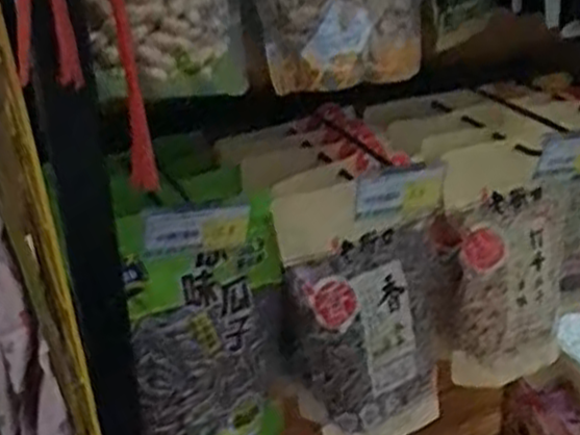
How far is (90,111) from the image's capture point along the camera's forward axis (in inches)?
19.33

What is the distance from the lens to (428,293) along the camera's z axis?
0.77 meters

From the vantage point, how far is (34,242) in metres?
0.52

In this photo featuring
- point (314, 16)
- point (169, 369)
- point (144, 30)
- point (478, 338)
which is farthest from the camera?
point (478, 338)

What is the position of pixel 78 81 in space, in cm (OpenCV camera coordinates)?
(-11.8, -7.6, 46.1)

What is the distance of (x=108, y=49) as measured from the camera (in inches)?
19.65

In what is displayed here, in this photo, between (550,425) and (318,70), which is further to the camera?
(550,425)

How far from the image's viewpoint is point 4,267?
496 millimetres

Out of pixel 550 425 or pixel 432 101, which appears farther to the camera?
pixel 550 425

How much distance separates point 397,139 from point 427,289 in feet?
0.50

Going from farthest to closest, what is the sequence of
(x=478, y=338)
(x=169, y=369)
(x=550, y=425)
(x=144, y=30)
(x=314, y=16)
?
1. (x=550, y=425)
2. (x=478, y=338)
3. (x=169, y=369)
4. (x=314, y=16)
5. (x=144, y=30)

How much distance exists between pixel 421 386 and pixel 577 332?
2.860ft

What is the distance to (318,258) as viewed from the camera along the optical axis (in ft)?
2.35

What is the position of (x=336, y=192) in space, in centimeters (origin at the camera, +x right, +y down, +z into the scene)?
(4.0, -2.2, 70.4)

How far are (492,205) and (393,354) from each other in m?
0.18

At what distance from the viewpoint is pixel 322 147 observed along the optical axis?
0.79 m

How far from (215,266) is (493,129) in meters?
0.31

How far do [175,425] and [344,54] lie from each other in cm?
33.7

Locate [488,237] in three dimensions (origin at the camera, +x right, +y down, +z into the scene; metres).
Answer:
(0.191, 0.020, 0.792)

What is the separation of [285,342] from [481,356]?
0.741ft

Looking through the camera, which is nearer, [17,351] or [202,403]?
[17,351]

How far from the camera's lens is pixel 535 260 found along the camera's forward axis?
0.81 metres

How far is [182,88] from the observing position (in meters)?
0.52
